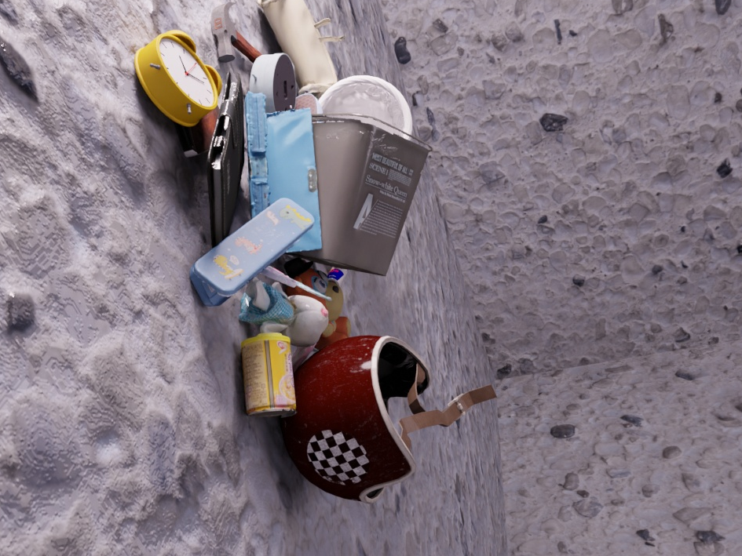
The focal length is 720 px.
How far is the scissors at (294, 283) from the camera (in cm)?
104.6
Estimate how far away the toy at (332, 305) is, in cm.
117.6
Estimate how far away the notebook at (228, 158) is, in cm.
97.3
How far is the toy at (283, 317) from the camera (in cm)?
103.6
